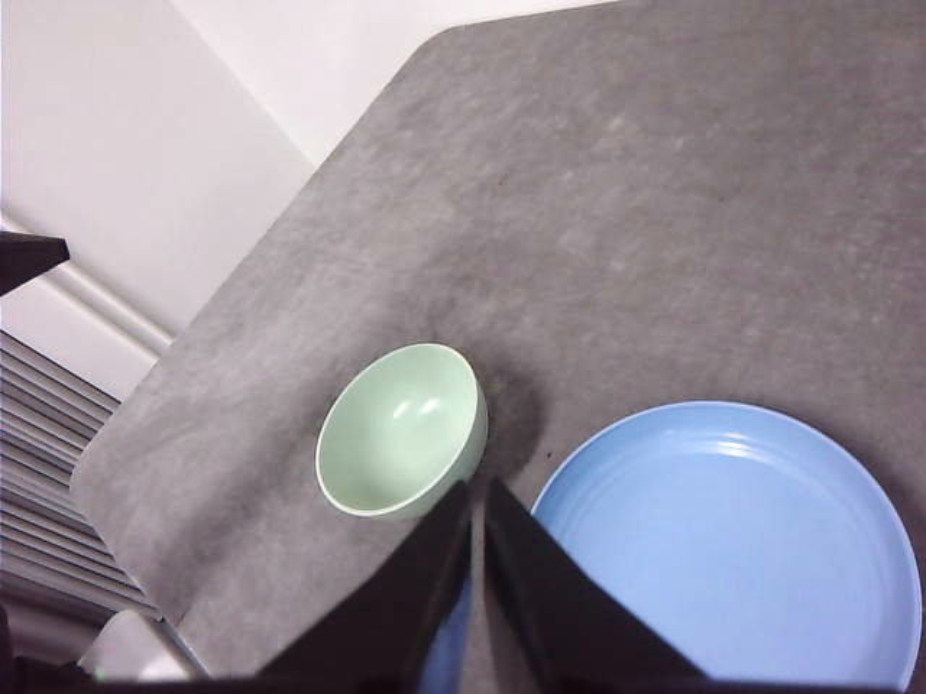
* **side offset from the fingertips to the blue plate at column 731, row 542 (centimetres; count right as positive):** +13.9
* **the green bowl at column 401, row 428 distance from fingertips (centimetres):** 40.7
* **Gripper-view vertical move to the blue plate:** down
* **forward end effector travel left to the blue plate (centimetres):** 18.8
